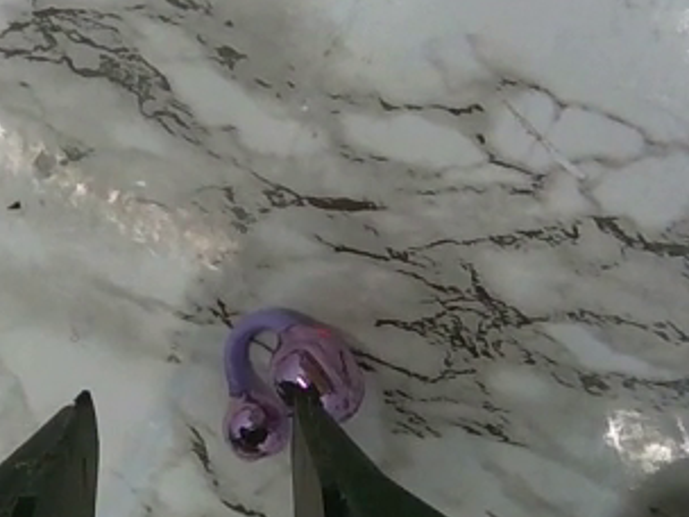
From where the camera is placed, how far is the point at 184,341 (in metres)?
0.173

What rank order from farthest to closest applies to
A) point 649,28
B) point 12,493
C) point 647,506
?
point 647,506
point 649,28
point 12,493

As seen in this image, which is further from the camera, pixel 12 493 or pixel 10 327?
pixel 10 327

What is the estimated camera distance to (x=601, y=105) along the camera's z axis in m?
0.150

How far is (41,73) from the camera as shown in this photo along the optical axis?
0.164 m

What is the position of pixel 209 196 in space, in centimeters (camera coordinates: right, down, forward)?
(-2.5, -1.1, 16.4)

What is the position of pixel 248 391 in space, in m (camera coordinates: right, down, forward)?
(-0.019, 0.026, 0.170)

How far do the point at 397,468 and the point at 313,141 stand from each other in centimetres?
6.4

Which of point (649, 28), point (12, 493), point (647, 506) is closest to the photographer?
point (12, 493)

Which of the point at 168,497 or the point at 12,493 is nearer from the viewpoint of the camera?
the point at 12,493

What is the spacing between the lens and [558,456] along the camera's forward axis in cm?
16.6

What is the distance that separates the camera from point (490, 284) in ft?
0.526

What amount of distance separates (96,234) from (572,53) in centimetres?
9.1

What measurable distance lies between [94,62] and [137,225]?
3.1 centimetres

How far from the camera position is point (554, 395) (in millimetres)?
164

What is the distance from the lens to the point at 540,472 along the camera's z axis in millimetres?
168

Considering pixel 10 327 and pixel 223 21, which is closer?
pixel 223 21

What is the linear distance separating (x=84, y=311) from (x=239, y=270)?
34 mm

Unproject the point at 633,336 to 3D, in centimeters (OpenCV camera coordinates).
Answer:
(4.9, 1.4, 15.8)

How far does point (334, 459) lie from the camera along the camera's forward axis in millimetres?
116

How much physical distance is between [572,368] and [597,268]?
18 mm

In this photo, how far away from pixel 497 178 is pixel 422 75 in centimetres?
2.1

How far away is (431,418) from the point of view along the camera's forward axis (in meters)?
0.169
